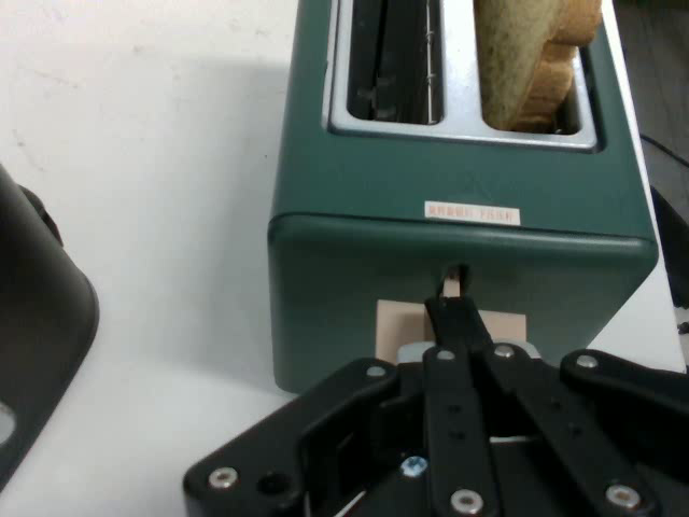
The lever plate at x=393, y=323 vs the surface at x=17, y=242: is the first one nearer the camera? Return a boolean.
True
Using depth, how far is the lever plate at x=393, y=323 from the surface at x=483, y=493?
120 millimetres
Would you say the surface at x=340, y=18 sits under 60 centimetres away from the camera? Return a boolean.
True
